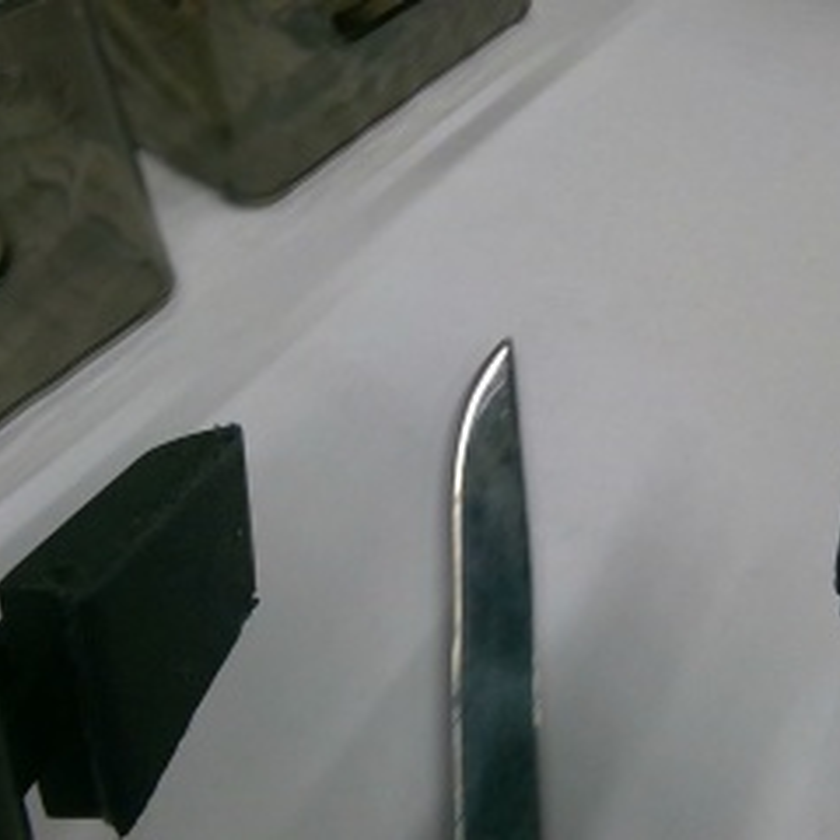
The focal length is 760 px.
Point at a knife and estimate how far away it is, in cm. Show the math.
Pixel: (491, 614)
Edge pixels: (451, 592), (528, 589)
Size in pixels = √((528 − 451)² + (592 − 589)²) = 77 px
True size ≈ 1.5 cm
Depth = focal length × true size / size in pixels = 760 × 1.5 / 77 = 14.8 cm
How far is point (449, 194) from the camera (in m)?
0.217
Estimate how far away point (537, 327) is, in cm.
18.9
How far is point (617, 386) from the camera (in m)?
0.181
